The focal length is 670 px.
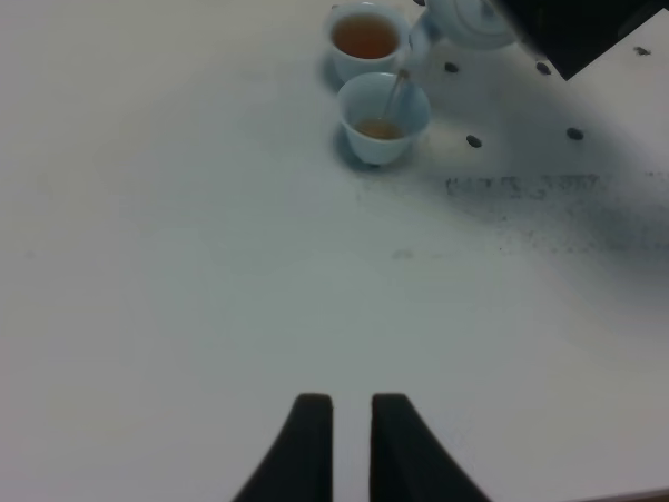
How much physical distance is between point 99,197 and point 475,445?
0.251 m

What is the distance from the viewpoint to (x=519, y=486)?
1.075 ft

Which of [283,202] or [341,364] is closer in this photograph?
[341,364]

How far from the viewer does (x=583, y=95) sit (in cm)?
48.7

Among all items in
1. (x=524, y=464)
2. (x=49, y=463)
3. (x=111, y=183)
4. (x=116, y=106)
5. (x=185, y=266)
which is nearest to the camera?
(x=49, y=463)

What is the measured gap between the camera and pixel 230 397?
1.110 feet

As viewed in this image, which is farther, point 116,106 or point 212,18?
point 212,18

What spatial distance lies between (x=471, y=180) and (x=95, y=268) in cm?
23.4

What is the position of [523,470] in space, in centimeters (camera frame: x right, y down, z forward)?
(9.3, 10.8, 33.3)

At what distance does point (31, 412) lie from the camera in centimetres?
32.5

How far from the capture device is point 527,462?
335mm

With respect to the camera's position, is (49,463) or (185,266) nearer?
(49,463)

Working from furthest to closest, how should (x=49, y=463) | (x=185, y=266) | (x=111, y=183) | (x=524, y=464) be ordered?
(x=111, y=183) > (x=185, y=266) > (x=524, y=464) > (x=49, y=463)

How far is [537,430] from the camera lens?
0.345 m

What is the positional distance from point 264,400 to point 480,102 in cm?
26.2

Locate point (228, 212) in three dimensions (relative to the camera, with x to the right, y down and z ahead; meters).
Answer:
(-0.063, -0.023, 0.401)

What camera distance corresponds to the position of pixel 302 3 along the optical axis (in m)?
0.512

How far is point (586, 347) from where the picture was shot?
0.375m

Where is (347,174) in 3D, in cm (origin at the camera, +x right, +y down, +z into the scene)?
(0.8, -4.9, 42.6)

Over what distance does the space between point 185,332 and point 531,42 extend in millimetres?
225

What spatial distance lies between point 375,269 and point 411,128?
97 mm

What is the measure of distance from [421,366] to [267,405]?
8.4 cm

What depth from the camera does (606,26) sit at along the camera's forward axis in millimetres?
308
